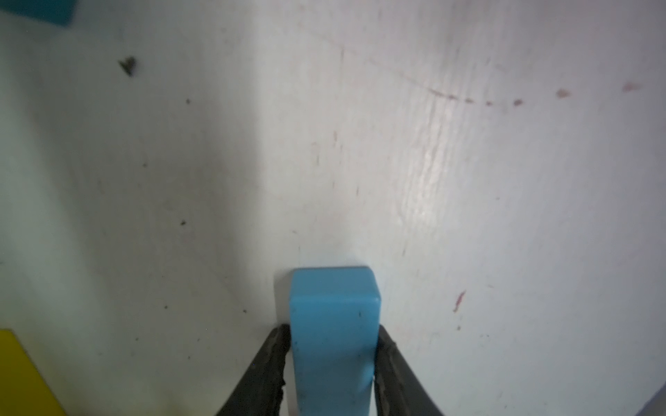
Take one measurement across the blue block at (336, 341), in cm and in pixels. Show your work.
True size ≈ 2.8 cm
Edge pixels: (291, 341), (377, 341)
Size in the image = 377 − 291 = 86 px
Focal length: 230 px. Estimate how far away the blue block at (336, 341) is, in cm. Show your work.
Distance from the camera = focal length × true size / size in the image = 230 × 2.8 / 86 = 7.5 cm
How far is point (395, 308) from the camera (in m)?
0.092
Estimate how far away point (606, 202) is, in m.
0.077
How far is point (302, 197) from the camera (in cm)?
7.3
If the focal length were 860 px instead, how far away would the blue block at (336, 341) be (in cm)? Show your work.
Distance from the camera = focal length × true size / size in the image = 860 × 2.8 / 86 = 28.0 cm
